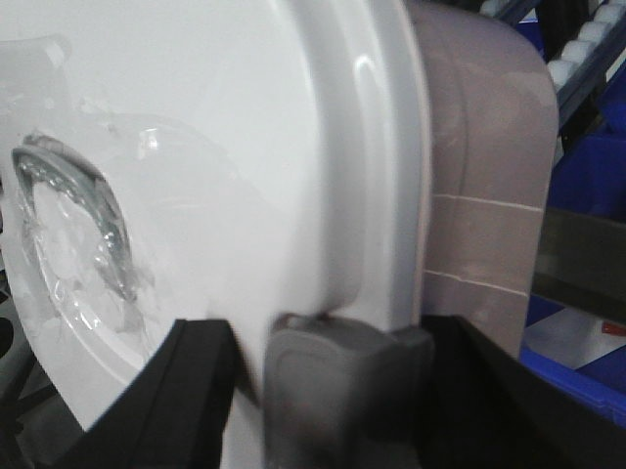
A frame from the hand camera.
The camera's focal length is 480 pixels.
Q1. What distance separates the white bin at <215, 147> from the camera? Answer in inches. Answer in a sentence.
A1. It's about 4 inches away.

Q2. What distance separates the point at <212, 273> from the camera? Answer in inches. Answer in a sentence.
A2. It's about 4 inches away.

Q3. What distance separates the point at <90, 317> from the camera? Answer in inches. Answer in a sentence.
A3. It's about 7 inches away.

Q4. What distance separates the point at <518, 86> from the camera? Answer in inches. Answer in a sentence.
A4. It's about 4 inches away.

Q5. What distance separates the point at <21, 38> from the camera? Answer in inches. Answer in a sentence.
A5. It's about 6 inches away.

Q6. What distance separates the point at <286, 126> from the camera? Answer in inches. Answer in a sentence.
A6. It's about 3 inches away.

